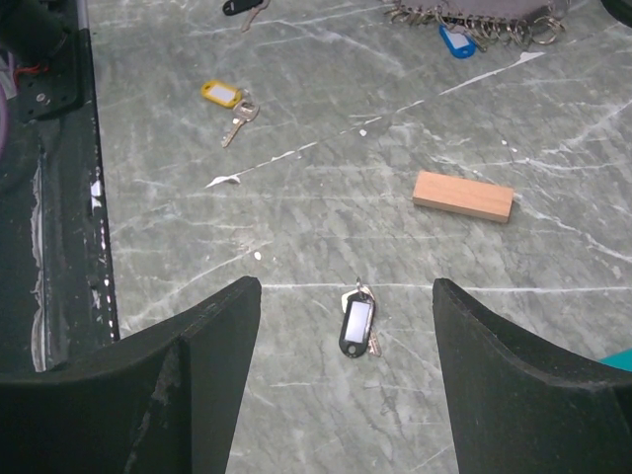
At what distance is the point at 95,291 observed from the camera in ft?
1.316

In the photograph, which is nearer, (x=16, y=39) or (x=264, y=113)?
(x=264, y=113)

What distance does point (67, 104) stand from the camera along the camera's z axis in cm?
48.4

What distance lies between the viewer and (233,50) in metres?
0.461

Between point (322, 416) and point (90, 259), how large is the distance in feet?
0.852

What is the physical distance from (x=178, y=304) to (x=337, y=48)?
28.4 centimetres

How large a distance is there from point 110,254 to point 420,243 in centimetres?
28.2

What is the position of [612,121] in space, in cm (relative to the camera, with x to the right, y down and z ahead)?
(24.1, -9.4, 32.3)

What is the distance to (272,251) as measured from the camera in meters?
0.368

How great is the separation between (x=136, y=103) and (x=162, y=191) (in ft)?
0.389

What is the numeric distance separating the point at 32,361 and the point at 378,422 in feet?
0.985

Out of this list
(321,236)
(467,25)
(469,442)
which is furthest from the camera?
(467,25)

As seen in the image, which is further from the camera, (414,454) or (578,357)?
(414,454)

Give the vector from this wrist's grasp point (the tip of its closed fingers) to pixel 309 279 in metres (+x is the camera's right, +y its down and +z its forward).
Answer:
(-0.014, 0.017, 0.201)

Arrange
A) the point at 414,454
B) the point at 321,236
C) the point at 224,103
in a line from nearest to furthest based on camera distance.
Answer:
the point at 414,454 < the point at 321,236 < the point at 224,103

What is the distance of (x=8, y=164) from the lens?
483 millimetres

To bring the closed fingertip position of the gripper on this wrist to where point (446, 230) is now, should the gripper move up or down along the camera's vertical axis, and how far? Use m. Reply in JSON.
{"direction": "up", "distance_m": 0.023}

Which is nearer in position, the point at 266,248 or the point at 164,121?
the point at 266,248

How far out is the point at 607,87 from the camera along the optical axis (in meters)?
0.333

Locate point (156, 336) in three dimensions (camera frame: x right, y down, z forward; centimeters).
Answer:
(-3.4, 2.1, 9.6)

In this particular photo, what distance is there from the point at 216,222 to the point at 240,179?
45 millimetres

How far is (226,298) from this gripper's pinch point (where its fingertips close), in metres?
0.043

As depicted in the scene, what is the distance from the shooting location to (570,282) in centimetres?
29.3

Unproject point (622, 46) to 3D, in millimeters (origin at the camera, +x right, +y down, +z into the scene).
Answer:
(265, -165, 342)

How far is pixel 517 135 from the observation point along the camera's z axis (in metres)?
0.341

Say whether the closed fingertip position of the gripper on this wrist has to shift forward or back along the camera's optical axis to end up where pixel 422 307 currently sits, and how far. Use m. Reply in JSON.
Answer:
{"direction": "forward", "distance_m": 0.168}

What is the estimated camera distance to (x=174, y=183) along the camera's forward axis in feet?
1.382
